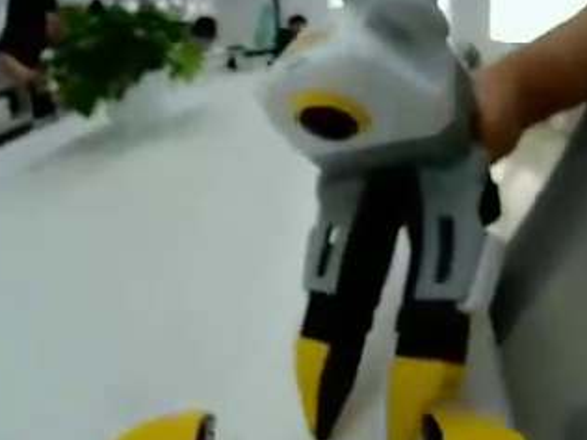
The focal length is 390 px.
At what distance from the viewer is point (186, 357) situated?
22.3 centimetres

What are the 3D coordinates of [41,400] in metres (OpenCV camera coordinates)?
(-0.156, 0.108, 0.188)

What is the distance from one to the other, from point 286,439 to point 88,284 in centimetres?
21.8

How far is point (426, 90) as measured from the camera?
0.127m

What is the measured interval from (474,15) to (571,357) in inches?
211.65

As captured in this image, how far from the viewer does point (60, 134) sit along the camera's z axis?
0.930 m

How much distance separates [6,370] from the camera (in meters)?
0.207

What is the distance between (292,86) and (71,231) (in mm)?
360

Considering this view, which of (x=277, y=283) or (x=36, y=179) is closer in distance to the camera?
(x=277, y=283)

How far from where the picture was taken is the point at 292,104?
14.0 centimetres

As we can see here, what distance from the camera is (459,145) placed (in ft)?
0.473

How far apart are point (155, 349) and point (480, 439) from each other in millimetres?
203

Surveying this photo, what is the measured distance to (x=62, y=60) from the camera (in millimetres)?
638

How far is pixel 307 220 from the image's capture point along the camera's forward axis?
0.374 metres

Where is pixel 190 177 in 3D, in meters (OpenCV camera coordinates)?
(-0.135, -0.056, 0.503)

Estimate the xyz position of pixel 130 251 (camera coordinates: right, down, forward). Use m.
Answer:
(-0.150, 0.028, 0.342)

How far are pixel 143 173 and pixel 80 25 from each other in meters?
0.426

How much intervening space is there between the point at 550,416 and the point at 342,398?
123 mm

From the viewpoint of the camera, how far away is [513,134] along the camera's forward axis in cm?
19.5

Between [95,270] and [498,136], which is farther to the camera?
[95,270]

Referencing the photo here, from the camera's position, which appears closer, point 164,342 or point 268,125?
point 164,342

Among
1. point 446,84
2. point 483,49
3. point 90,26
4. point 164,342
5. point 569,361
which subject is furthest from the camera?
point 483,49

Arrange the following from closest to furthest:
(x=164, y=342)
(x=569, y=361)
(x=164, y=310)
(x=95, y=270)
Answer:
1. (x=569, y=361)
2. (x=164, y=342)
3. (x=164, y=310)
4. (x=95, y=270)
